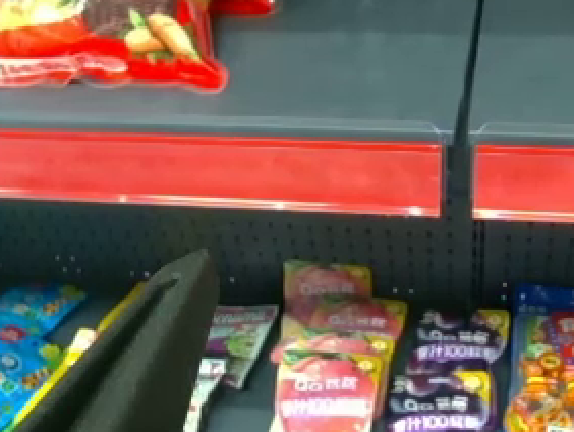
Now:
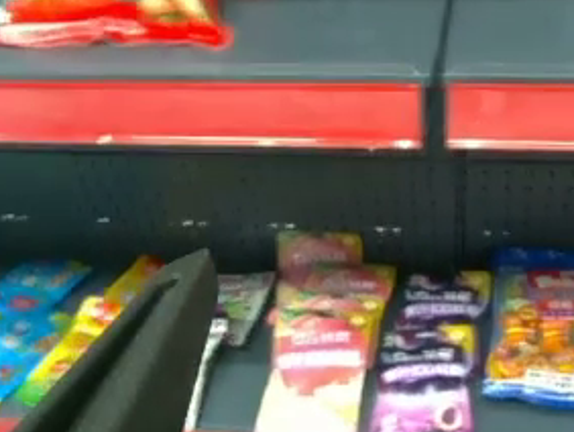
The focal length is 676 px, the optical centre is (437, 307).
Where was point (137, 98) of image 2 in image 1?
[117, 152]
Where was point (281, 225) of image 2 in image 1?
[287, 255]
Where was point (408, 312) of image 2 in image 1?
[420, 354]
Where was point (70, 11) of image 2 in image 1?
[45, 45]
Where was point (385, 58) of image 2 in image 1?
[401, 110]
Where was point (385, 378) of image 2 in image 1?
[394, 429]
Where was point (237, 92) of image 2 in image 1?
[229, 149]
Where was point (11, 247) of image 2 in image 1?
[3, 269]
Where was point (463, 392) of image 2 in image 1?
out of view
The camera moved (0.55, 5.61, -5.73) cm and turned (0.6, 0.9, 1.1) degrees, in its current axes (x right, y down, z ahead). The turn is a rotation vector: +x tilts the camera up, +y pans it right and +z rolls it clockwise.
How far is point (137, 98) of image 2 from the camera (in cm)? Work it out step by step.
Same point in image 1: (117, 152)
Lens distortion: small
Without the rotation = (117, 152) rotated by (-0.6, -0.9, -1.1) degrees = (102, 165)
Disparity in y = 165 - 98 = 67 px
Pixels from centre = 165 - 307 = -142 px
Depth = (focal length · move down - pixels from centre · move ahead) / disparity = (676 · 5.61 - (-142) · (-5.73)) / 67 = (3792.36 - 813.66) / 67 = 2978.7 / 67 = 44.5 cm
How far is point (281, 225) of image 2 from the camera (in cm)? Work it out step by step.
Same point in image 1: (287, 255)
Lens distortion: small
Without the rotation = (287, 255) rotated by (-0.6, -0.9, -1.1) degrees = (275, 265)
Disparity in y = 265 - 225 = 40 px
Pixels from centre = 265 - 307 = -42 px
Depth = (focal length · move down - pixels from centre · move ahead) / disparity = (676 · 5.61 - (-42) · (-5.73)) / 40 = (3792.36 - 240.66) / 40 = 3551.7 / 40 = 88.8 cm
